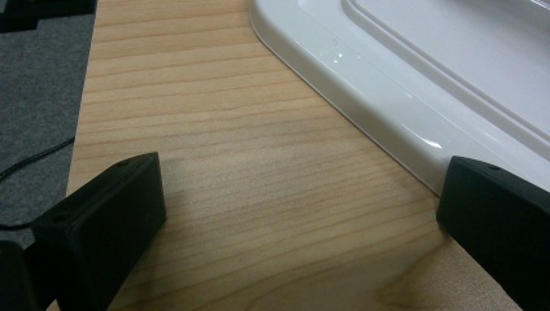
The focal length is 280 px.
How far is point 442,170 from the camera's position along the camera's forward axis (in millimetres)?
102

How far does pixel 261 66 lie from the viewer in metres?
0.130

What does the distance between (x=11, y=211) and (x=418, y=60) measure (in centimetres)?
92.7

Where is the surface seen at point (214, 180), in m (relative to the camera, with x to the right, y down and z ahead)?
(-0.023, 0.009, 0.106)

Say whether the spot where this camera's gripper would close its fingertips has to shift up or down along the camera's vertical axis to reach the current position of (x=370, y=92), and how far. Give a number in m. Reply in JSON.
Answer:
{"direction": "up", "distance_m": 0.033}

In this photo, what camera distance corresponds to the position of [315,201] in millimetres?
104

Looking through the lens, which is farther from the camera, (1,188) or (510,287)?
(1,188)

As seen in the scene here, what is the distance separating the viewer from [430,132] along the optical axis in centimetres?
10.7

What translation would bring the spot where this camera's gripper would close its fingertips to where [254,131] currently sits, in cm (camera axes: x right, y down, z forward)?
(-1.8, -1.7, 0.2)

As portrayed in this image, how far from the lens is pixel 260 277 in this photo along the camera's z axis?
0.093 m

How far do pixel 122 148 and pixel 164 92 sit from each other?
1.16 inches

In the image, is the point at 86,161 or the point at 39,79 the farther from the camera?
the point at 39,79

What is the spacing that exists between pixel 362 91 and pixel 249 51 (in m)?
0.056

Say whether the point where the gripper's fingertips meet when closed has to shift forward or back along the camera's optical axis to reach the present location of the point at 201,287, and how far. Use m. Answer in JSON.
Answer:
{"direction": "back", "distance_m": 0.022}

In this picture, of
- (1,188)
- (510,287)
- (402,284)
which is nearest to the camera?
(510,287)

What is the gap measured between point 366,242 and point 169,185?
7.5 centimetres

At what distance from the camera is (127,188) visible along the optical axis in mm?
69

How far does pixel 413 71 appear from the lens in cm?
12.5

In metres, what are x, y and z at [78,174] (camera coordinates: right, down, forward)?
(-0.074, 0.007, 0.105)

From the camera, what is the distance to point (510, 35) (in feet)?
0.435

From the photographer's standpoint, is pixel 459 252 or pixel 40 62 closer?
pixel 459 252

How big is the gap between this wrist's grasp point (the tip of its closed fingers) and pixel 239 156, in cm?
2.5

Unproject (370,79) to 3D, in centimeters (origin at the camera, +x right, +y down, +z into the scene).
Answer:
(4.0, -3.2, 11.7)

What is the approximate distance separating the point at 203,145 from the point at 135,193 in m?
0.043

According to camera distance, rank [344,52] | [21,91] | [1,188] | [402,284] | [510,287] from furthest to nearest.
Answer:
[21,91] → [1,188] → [344,52] → [402,284] → [510,287]

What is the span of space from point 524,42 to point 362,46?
0.252ft

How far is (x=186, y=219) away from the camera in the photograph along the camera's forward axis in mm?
100
